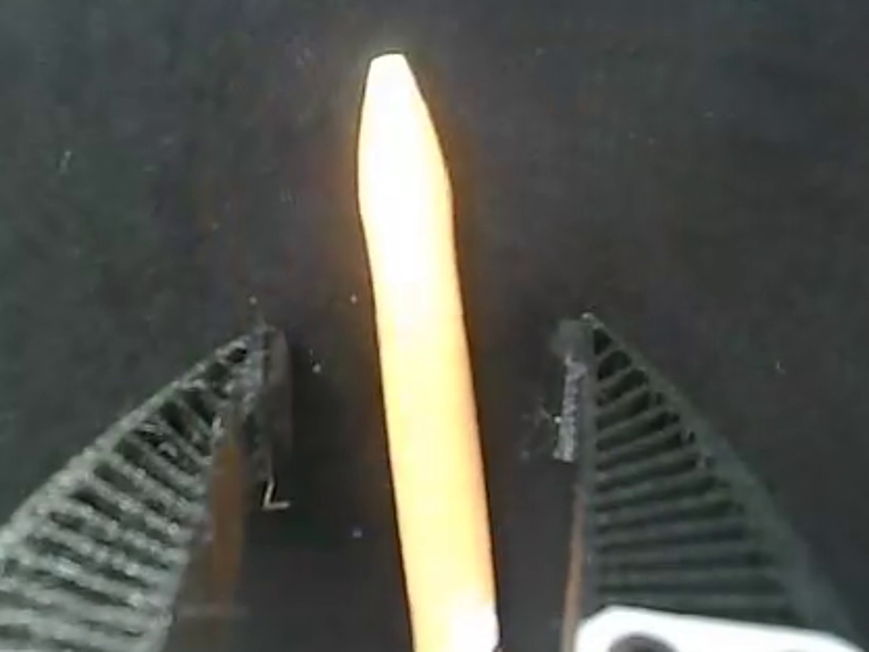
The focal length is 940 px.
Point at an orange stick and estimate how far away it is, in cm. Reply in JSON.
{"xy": [401, 163], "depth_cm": 11.8}
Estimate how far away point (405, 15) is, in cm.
12.5
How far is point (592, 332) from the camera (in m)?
0.119
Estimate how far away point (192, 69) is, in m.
0.124
